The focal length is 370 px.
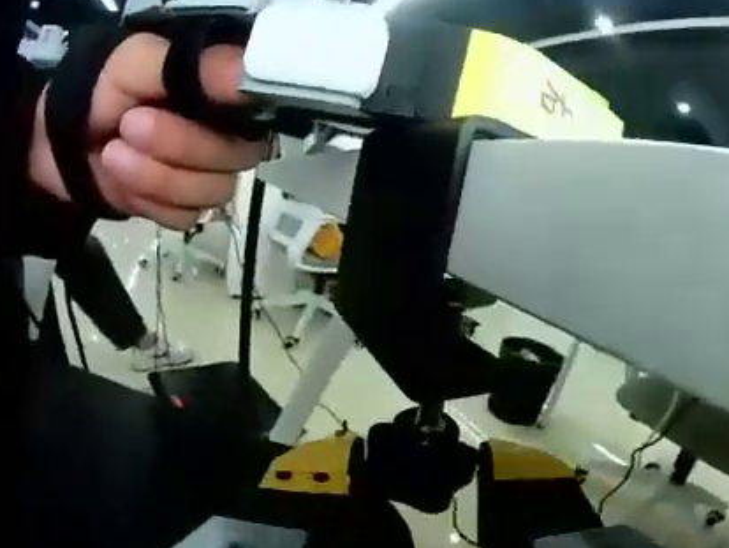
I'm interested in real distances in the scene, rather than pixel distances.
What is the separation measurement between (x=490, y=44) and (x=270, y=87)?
0.055 metres

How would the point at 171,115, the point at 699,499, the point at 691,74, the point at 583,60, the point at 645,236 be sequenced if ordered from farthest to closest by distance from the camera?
the point at 583,60 → the point at 691,74 → the point at 699,499 → the point at 171,115 → the point at 645,236

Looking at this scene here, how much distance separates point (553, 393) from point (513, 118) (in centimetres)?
148.5

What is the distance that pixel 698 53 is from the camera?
194.8cm

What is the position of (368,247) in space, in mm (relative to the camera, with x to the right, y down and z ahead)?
(1, -7, 93)

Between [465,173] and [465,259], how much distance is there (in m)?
0.016

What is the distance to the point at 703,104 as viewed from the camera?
8.209ft

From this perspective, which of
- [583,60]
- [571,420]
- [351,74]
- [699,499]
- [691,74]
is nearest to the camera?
[351,74]

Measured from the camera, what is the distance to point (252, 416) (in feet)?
3.338

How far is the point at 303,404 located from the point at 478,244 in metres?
0.809

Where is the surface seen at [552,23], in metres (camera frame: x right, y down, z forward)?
(1.744, -2.493, 2.705)

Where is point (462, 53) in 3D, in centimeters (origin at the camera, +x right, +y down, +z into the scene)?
(2.2, -5.3, 7.6)

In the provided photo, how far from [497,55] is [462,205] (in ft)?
0.142

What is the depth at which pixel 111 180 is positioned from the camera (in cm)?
11.7

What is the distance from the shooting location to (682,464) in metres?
0.718

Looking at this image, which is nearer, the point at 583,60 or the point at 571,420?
the point at 571,420

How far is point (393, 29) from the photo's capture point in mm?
79

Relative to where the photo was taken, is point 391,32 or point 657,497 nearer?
point 391,32

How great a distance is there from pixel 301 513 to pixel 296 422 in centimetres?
80.8

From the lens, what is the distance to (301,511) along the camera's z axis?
6.9 centimetres

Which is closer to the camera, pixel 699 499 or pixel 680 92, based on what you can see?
pixel 699 499

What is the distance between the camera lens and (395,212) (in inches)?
3.20

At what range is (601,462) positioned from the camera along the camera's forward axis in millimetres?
1045
